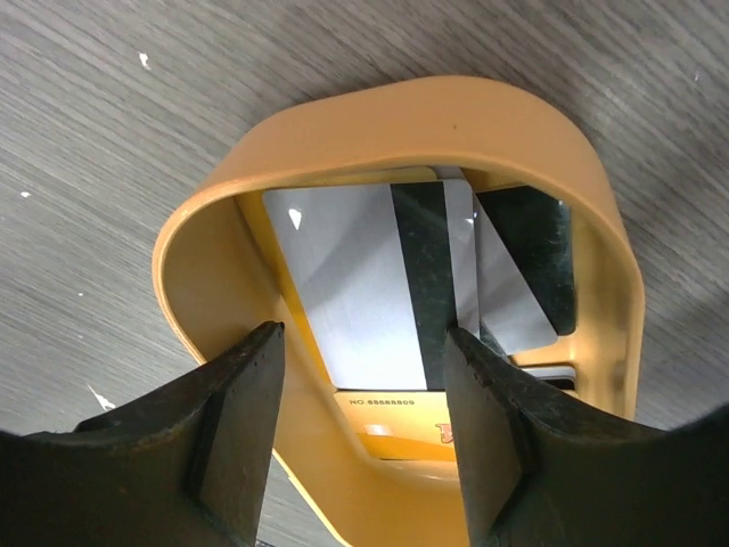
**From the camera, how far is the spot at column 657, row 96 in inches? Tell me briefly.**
Roughly 4.1 inches.

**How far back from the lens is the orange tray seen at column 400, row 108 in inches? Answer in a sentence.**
The camera is 3.8 inches from the orange tray seen at column 400, row 108.

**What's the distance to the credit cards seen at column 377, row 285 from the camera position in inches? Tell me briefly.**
Approximately 5.5 inches.

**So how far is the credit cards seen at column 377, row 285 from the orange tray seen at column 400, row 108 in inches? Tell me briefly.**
Around 2.2 inches, point to point.

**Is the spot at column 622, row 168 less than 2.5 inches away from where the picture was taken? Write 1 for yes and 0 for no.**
0

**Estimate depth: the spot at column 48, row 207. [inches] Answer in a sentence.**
It's about 6.4 inches away.

